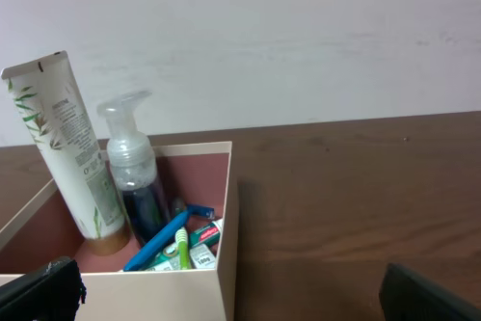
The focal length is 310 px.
gripper lateral delta to the white bottle seen at <129, 148>:
9 cm left
remaining stroke from the jaw tips to the white bottle seen at <129, 148>:
20 cm
